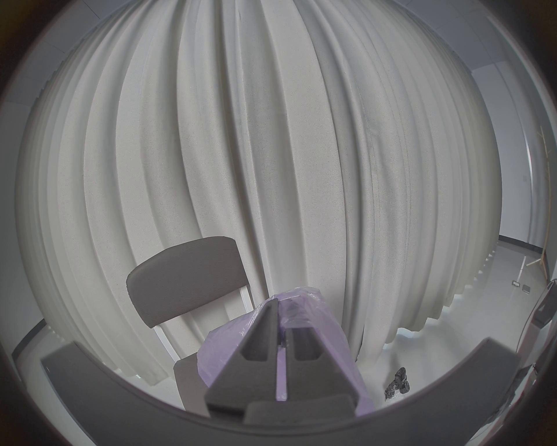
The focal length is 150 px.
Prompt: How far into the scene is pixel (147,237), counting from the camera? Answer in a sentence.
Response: It's about 39.9 cm away.

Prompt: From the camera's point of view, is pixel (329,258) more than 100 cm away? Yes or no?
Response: no

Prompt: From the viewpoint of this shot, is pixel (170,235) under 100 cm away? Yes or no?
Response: yes

